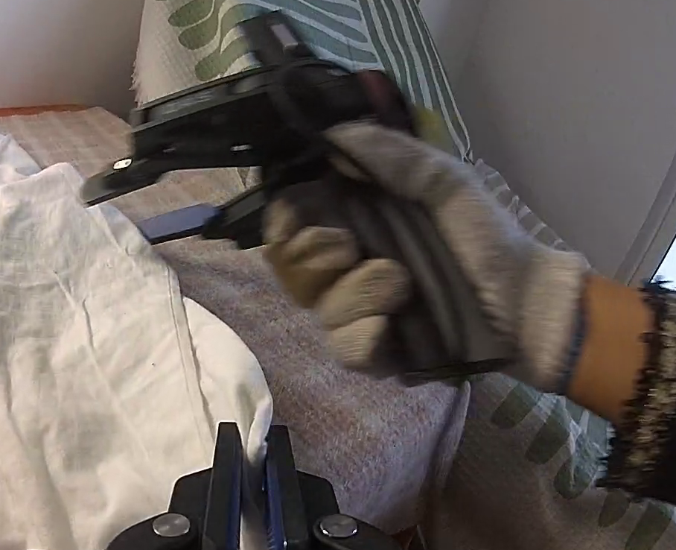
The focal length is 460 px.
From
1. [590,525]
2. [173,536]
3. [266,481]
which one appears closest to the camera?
[173,536]

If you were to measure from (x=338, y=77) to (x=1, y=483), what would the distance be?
8.22 inches

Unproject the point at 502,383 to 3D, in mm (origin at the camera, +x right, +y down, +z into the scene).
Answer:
(125, 77, 321)

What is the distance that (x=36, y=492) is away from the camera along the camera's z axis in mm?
118

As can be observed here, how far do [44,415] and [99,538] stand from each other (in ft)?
0.187

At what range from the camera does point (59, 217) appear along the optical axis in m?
0.254

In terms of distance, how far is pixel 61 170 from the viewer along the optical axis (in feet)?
0.960

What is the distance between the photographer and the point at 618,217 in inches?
39.12

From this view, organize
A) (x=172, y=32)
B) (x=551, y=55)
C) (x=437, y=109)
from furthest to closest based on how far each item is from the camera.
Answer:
1. (x=551, y=55)
2. (x=437, y=109)
3. (x=172, y=32)

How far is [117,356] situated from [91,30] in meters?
0.594

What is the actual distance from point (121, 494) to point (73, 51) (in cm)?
65.1

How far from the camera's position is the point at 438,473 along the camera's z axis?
277 millimetres

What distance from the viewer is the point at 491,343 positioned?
158 millimetres

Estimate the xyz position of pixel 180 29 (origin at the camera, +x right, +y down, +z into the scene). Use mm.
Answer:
(-190, -330, 518)

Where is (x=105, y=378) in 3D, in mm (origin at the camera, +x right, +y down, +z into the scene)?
(-96, 43, 170)

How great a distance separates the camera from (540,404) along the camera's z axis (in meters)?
0.310

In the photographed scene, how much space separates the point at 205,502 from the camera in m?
0.081

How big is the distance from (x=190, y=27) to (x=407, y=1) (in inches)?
20.05

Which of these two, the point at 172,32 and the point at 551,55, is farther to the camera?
the point at 551,55

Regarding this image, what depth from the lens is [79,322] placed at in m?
0.194

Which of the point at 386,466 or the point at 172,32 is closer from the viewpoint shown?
the point at 386,466

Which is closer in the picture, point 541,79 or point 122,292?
point 122,292

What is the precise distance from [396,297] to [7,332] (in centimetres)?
17.1
